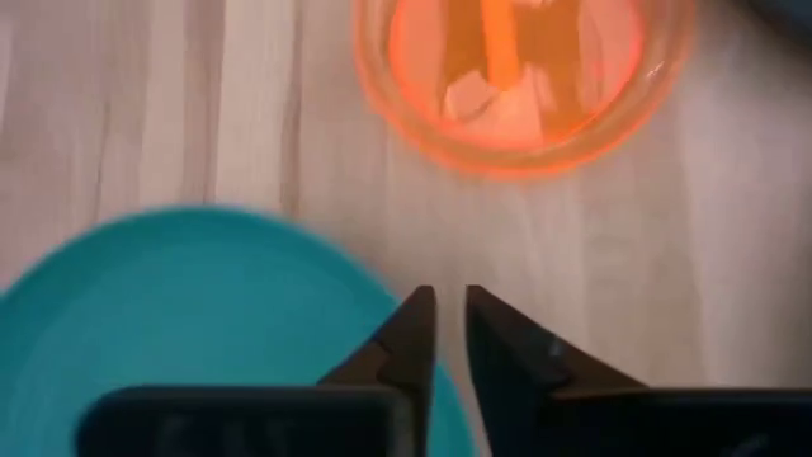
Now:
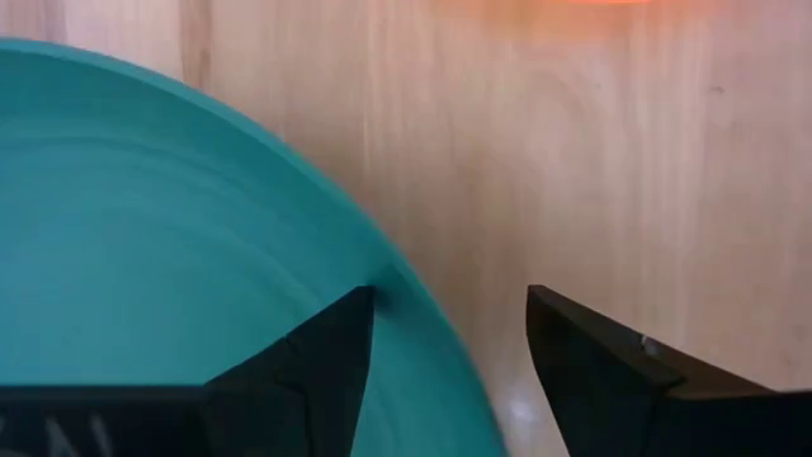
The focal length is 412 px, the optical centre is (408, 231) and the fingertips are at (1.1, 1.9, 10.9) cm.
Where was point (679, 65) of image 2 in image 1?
[566, 203]
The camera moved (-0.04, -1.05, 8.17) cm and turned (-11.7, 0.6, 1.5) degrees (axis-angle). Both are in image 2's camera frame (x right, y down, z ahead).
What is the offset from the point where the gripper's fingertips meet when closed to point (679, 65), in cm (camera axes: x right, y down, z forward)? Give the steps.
Same point in image 1: (566, 203)
Lens distortion: small
With the camera's turn undone = (566, 203) rotated by (11.7, -0.6, -1.5) degrees = (565, 112)
Disparity in x = 565 - 679 = -114 px
Pixels from centre = 565 - 408 = 157 px
Depth = (focal length · move right - pixels from centre · move ahead) / disparity = (412 · (-0.04) - 157 · 8.17) / (-114) = (-16.48 - 1282.69) / (-114) = -1299.17 / (-114) = 11.4 cm
Right of the camera = (x - centre x) · depth / focal length = (679 - 408) · 11.4 / 412 = 7.5 cm
Down from the camera = (y - centre y) · depth / focal length = (65 - 231) · 11.4 / 412 = -4.6 cm
Offset = (right, down, depth) - fingertips = (7.5, -4.6, 11.4) - (1.1, 1.9, 10.9) = (6.4, -6.5, 0.5) cm
Is that point where the fingertips would close? no
